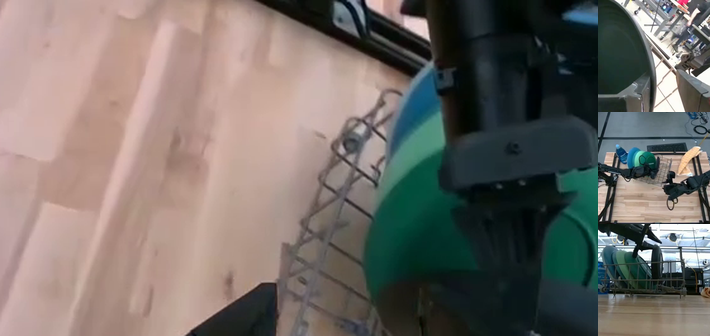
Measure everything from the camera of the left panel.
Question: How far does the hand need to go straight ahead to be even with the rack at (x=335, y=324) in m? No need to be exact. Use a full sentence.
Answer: Only counting the approach direction, the rack at (x=335, y=324) is forward of the fingertip plane by 0.28 m.

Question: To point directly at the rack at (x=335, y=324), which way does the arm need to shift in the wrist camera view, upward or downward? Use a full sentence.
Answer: Aiming the end effector at the rack at (x=335, y=324) requires, in the camera image, a move down.

